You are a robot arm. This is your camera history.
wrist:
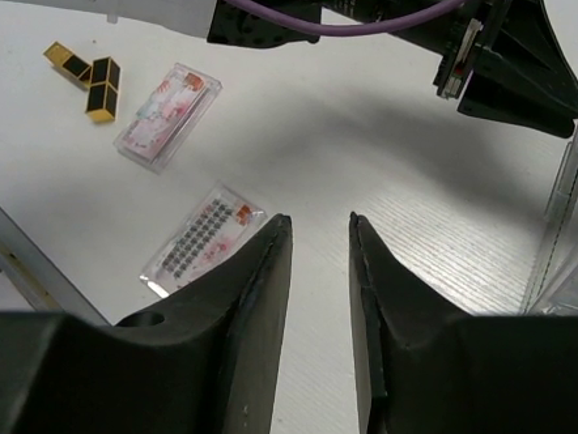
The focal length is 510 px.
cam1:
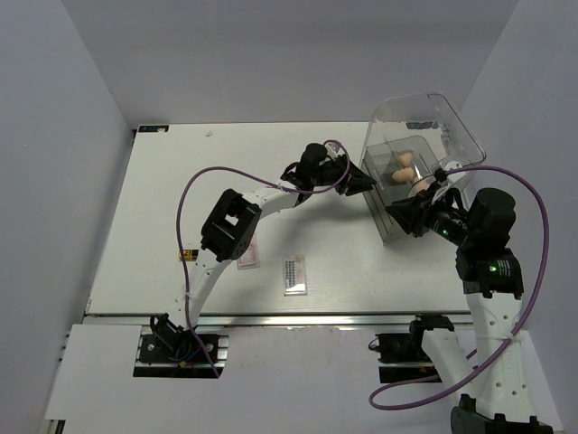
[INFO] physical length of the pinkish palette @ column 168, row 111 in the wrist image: 12 centimetres
